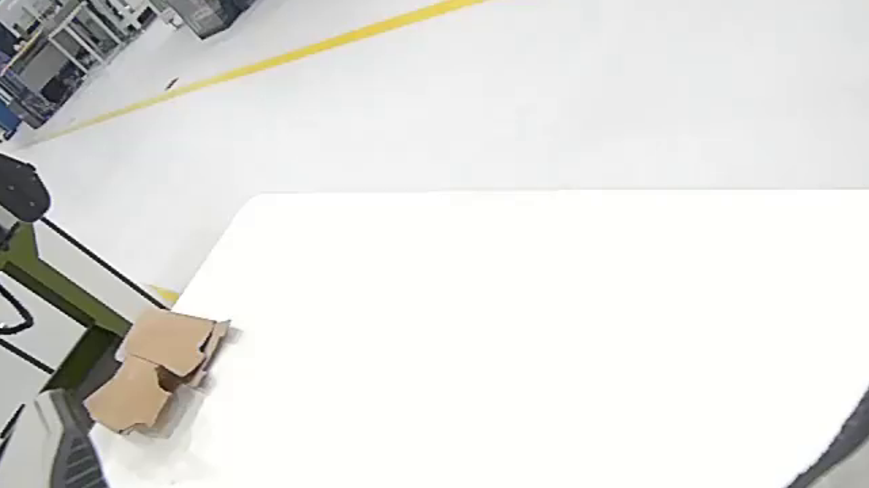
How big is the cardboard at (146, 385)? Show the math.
Physical span ≈ 14.1 cm
Endpoints: (120, 431), (188, 315)
Span in pixels = sqrt((188 - 120)^2 + (431 - 315)^2) = 134 px
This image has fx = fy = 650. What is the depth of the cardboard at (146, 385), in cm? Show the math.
Depth = focal length * physical span / span in pixels = 650 * 14.1 / 134 = 68.4 cm
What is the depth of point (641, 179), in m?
1.367
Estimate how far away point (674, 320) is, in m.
0.390
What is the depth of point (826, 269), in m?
0.349
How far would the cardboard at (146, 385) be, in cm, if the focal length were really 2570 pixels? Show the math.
Depth = focal length * physical span / span in pixels = 2570 * 14.1 / 134 = 270.4 cm
